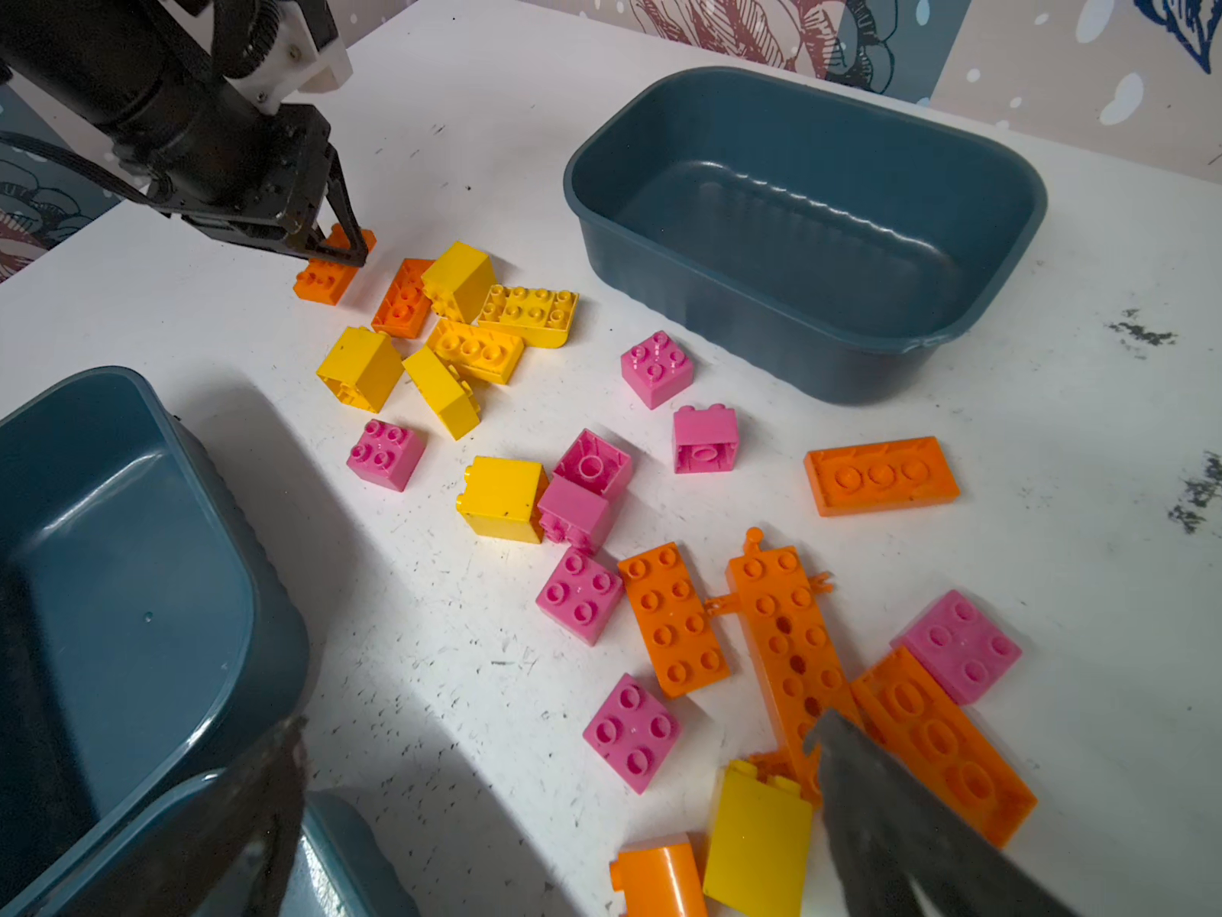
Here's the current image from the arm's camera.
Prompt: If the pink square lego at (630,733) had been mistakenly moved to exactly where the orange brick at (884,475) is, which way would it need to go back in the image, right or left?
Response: left

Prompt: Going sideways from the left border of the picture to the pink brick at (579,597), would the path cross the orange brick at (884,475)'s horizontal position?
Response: no

